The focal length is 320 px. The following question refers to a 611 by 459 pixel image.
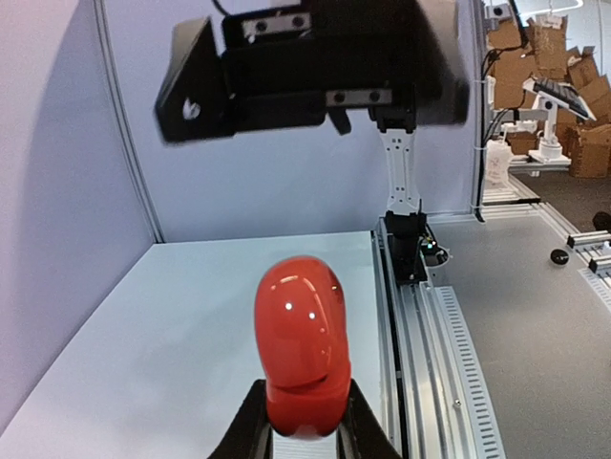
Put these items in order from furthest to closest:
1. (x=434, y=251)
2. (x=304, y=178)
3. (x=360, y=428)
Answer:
1. (x=304, y=178)
2. (x=434, y=251)
3. (x=360, y=428)

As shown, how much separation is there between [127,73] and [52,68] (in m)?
0.256

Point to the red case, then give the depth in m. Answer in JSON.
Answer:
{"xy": [302, 350], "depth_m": 0.064}

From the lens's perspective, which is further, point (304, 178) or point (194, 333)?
point (304, 178)

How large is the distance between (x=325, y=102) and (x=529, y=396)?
19.70 inches

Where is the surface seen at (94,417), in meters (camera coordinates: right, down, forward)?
(-0.367, 0.339, 0.425)

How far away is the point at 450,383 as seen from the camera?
0.424 meters

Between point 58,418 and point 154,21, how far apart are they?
98.6cm

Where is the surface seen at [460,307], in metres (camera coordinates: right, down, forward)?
(0.305, 0.158, 0.565)

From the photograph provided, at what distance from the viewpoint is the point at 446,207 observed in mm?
888

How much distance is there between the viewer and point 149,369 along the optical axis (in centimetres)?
52.9

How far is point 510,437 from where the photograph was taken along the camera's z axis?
31.6 centimetres

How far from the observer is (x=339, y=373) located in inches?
2.67

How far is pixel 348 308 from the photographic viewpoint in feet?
2.046

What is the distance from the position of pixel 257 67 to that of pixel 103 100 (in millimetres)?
898

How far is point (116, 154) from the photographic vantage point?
0.865 metres

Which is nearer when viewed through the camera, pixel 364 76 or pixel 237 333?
pixel 364 76

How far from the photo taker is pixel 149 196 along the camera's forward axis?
99.5cm
